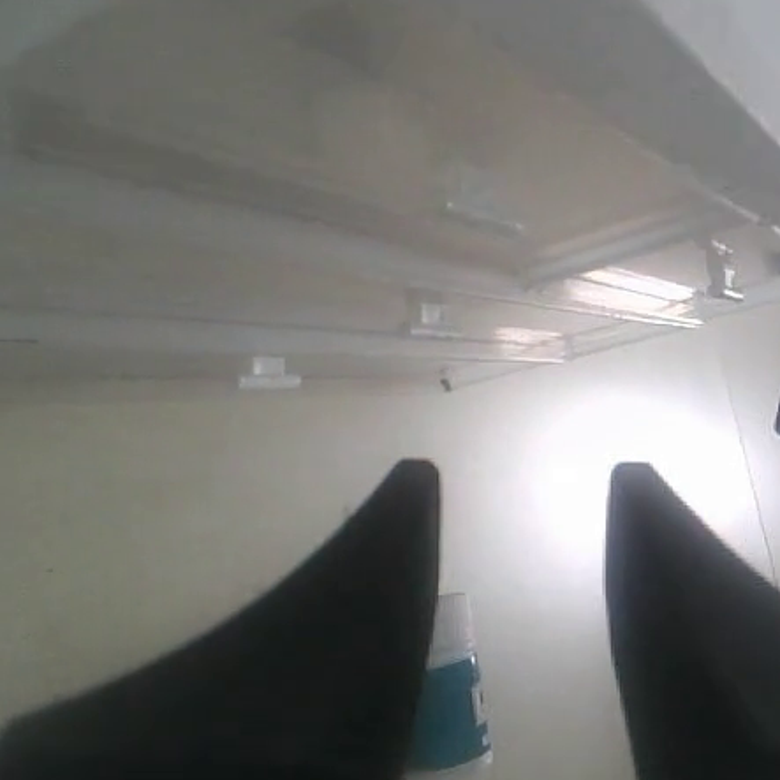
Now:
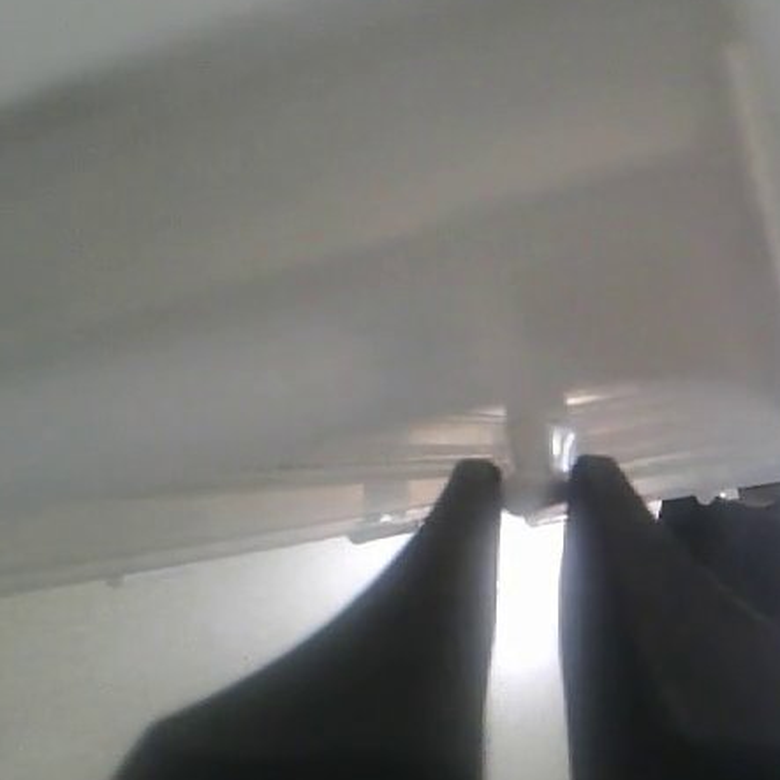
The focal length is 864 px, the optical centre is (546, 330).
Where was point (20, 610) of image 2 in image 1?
[163, 417]
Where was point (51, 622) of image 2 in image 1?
[188, 429]
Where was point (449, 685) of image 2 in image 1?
on the gripper
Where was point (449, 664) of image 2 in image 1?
on the gripper
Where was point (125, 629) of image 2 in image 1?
[248, 443]
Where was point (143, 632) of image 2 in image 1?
[263, 448]
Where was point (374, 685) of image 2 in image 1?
on the gripper
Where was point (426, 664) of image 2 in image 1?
on the gripper
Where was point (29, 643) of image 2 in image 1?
[171, 442]
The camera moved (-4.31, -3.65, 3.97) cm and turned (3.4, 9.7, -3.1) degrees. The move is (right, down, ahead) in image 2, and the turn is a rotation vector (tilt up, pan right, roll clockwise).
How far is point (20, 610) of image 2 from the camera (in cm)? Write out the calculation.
Match in image 1: (163, 417)
Lens distortion: small
Without the rotation = (163, 417) rotated by (-3.4, -9.7, 3.1) degrees = (-38, 453)
Shift in y = 453 - 610 = -157 px
Pixels from centre = 453 - 330 = 123 px
Depth = (focal length * move down - pixels from centre * move ahead) / shift = (864 * (-3.65) - 123 * 3.97) / (-157) = (-3153.6 - 488.31) / (-157) = -3641.91 / (-157) = 23.2 cm
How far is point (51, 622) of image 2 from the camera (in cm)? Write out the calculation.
Match in image 1: (188, 429)
Lens distortion: small
Without the rotation = (188, 429) rotated by (-3.4, -9.7, 3.1) degrees = (-9, 467)
Shift in y = 467 - 622 = -155 px
Pixels from centre = 467 - 330 = 137 px
Depth = (focal length * move down - pixels from centre * move ahead) / shift = (864 * (-3.65) - 137 * 3.97) / (-155) = (-3153.6 - 543.89) / (-155) = -3697.49 / (-155) = 23.9 cm
